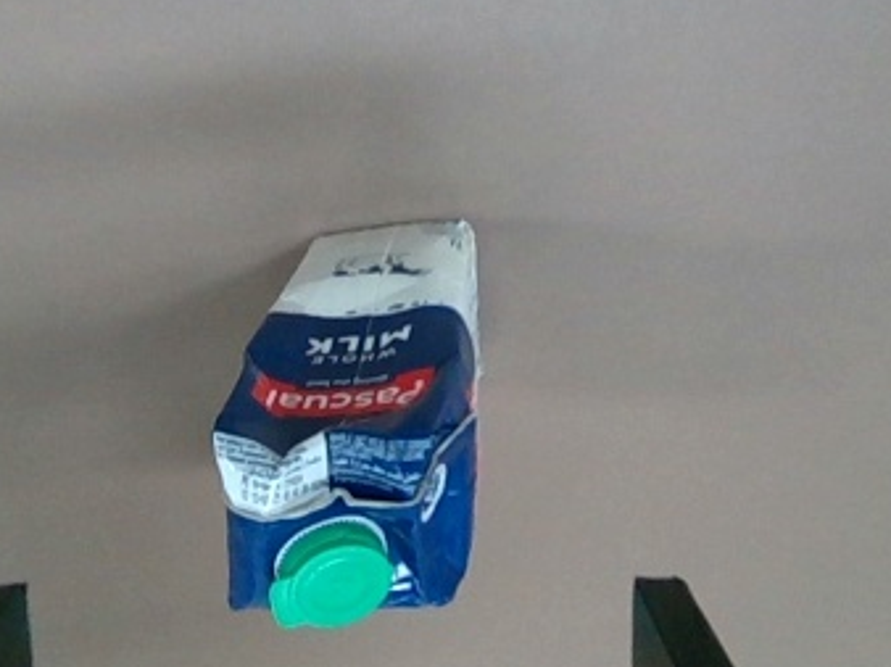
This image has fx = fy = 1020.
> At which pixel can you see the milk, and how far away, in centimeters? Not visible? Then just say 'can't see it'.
x=354, y=433, 28 cm
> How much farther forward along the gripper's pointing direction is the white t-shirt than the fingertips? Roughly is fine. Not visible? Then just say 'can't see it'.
can't see it
